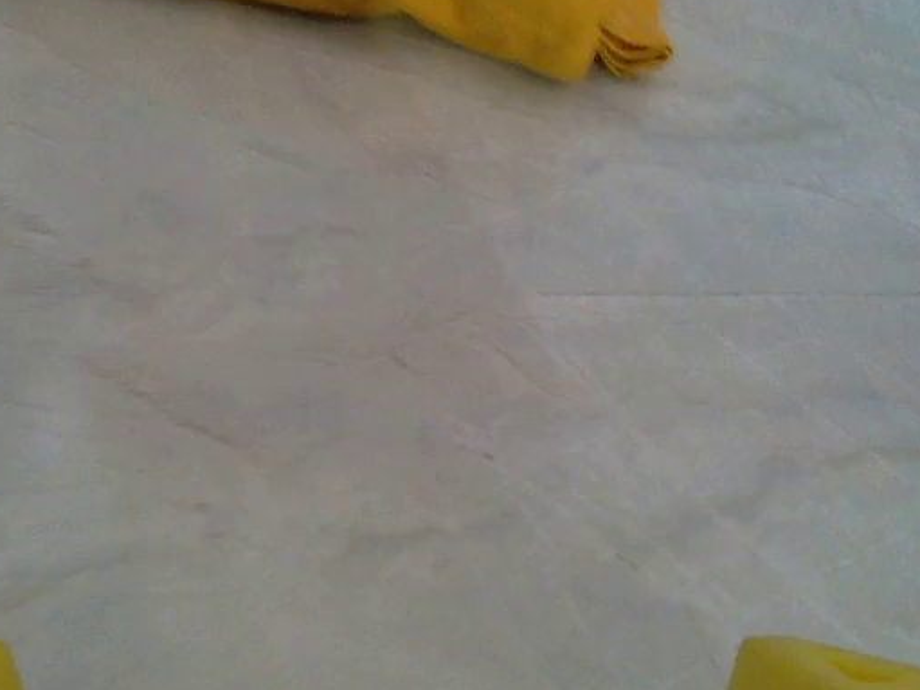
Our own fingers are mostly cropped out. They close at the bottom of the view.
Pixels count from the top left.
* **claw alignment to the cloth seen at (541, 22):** Right: 48 millimetres, up: 84 millimetres
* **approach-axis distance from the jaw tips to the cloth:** 154 millimetres
